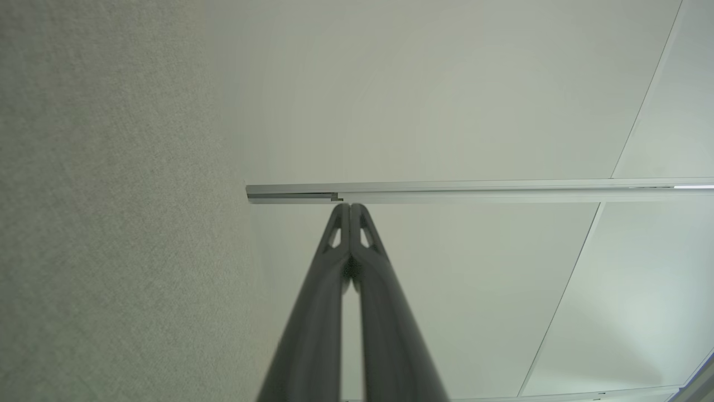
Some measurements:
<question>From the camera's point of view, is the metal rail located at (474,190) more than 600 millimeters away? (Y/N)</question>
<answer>Y</answer>
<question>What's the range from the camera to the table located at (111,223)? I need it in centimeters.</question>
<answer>17.3 centimeters</answer>
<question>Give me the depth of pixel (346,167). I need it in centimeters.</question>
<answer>72.3 centimeters</answer>
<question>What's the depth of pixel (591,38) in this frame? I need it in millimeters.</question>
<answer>589 millimeters</answer>
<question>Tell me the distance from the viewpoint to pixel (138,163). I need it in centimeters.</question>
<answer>19.8 centimeters</answer>
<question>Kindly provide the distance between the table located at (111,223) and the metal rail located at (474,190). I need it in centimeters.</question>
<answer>75.6 centimeters</answer>
